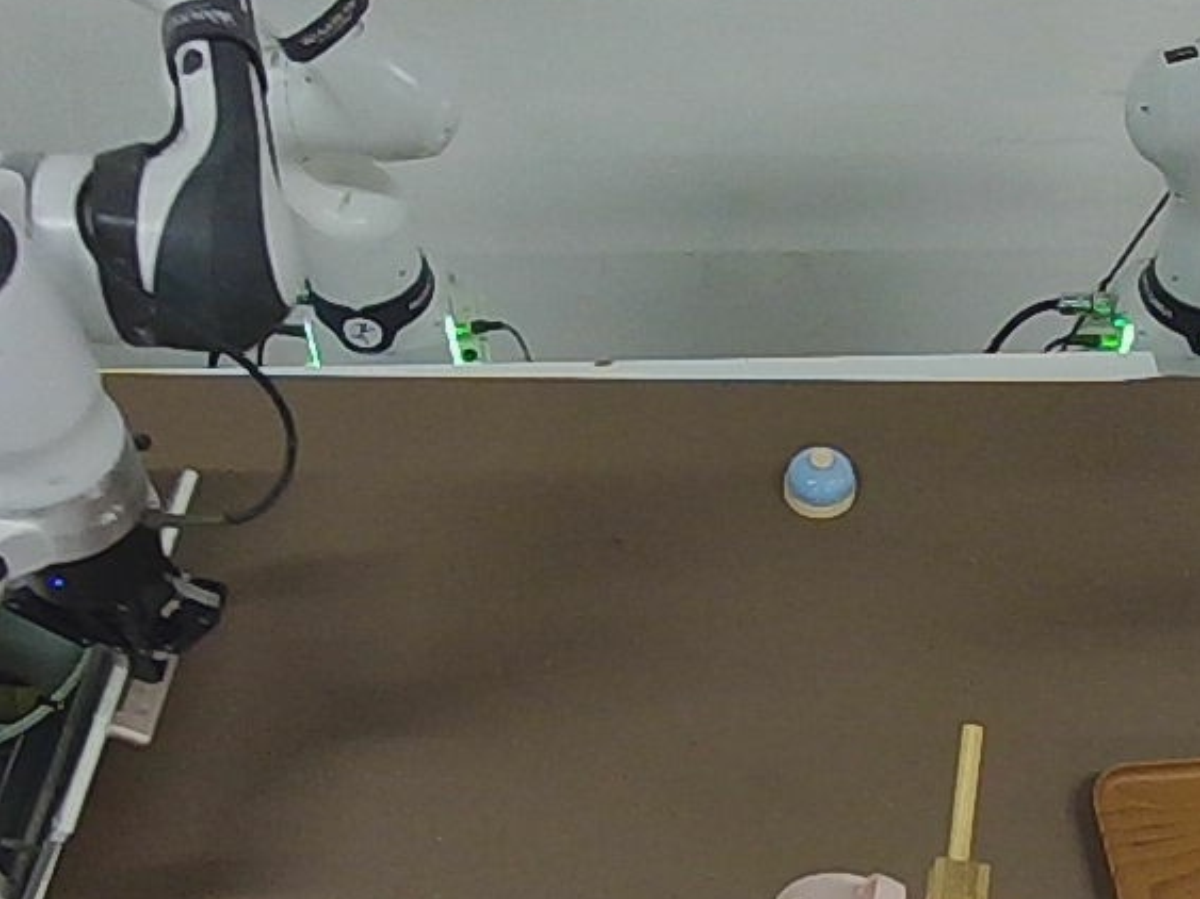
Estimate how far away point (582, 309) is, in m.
1.958
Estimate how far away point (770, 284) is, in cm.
194.3
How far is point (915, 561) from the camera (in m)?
1.118
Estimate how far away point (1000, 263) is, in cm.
193.4
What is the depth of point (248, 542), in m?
1.118
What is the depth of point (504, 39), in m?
1.613
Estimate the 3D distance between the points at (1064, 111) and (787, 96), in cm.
36.6
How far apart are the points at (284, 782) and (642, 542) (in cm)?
35.0
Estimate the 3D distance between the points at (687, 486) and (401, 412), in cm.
28.1
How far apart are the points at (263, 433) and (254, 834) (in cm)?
41.2
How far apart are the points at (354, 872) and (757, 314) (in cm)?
126.1
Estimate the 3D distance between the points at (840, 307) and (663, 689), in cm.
109.6
